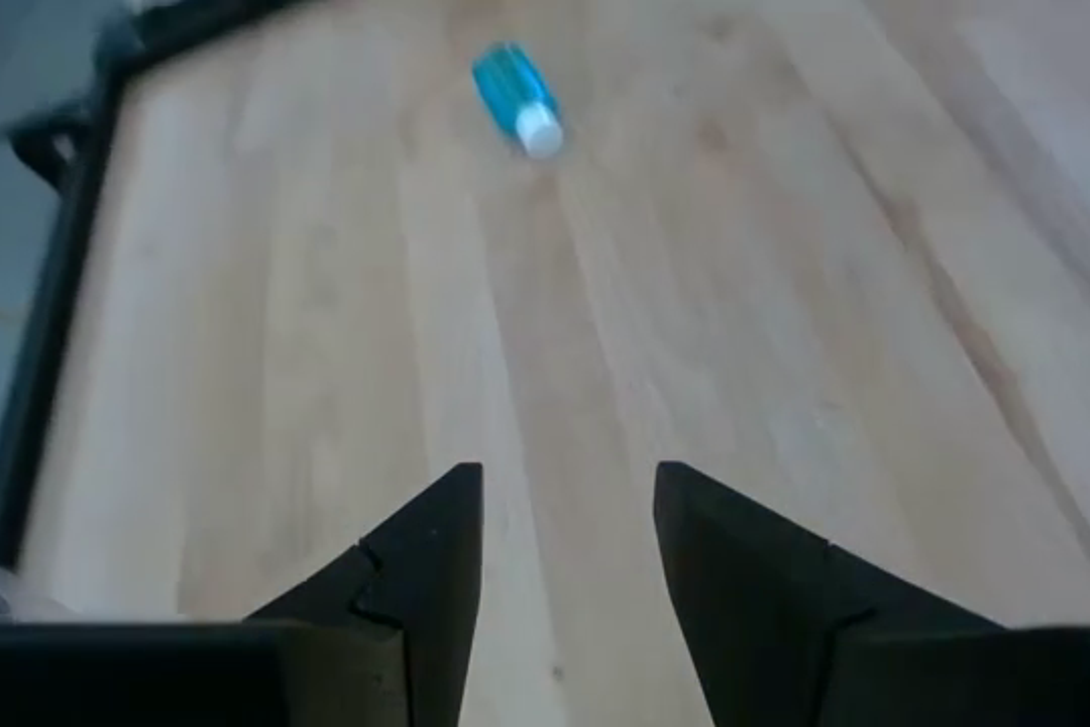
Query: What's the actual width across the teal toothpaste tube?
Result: 3.7 cm wide.
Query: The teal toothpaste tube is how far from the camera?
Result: That's 37.9 cm.
